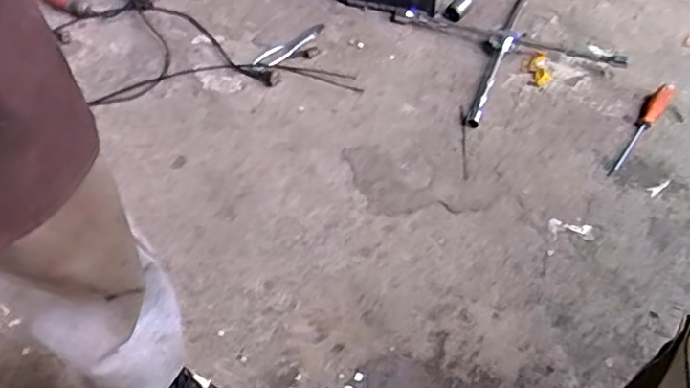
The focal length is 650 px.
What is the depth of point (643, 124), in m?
1.270
